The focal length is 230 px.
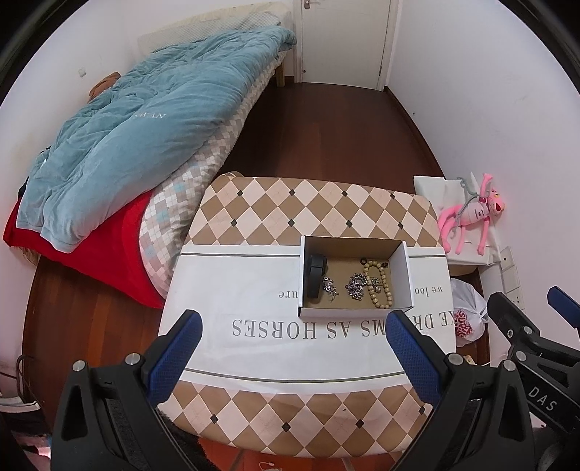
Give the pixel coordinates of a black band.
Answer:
(315, 275)

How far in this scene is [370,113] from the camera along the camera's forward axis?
158.6 cm

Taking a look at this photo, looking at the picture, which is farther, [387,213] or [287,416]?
[387,213]

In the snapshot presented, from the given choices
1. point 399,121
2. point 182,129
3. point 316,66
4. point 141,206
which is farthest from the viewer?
point 316,66

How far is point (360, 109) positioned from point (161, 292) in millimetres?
1899

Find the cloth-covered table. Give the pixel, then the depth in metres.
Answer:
[254, 283], 0.396 metres

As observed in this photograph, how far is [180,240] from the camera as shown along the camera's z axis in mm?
478

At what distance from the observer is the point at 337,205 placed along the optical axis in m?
0.484

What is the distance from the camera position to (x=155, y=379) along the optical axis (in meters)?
0.058

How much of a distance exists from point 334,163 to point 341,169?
0.061m

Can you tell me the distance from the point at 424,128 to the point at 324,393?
1677 mm

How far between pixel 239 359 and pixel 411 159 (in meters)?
1.494

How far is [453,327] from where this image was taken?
0.329m

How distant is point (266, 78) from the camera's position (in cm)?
104.7

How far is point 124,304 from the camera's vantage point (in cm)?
77.7

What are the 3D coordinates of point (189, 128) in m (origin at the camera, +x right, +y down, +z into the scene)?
(-0.258, -0.279, 0.492)

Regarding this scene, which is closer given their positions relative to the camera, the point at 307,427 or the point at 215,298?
the point at 307,427

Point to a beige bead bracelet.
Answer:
(378, 286)

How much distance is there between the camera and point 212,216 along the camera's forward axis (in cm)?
47.6

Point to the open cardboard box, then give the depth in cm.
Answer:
(407, 275), 32.5 cm

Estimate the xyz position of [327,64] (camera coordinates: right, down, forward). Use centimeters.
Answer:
(36.1, -170.6, 172.3)
